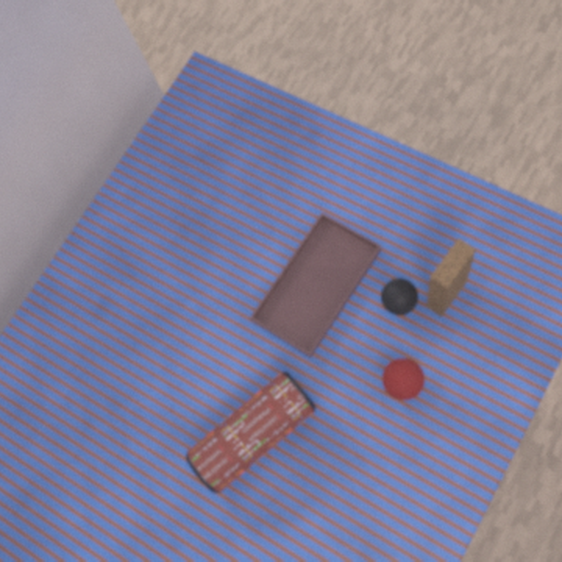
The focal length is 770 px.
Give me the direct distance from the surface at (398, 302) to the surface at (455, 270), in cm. 9 cm
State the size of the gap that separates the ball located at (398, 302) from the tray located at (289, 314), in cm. 3 cm
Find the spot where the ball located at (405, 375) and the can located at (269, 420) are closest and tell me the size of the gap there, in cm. 7 cm
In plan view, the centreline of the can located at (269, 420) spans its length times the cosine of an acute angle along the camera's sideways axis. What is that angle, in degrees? 39°
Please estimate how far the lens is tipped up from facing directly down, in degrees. 20°
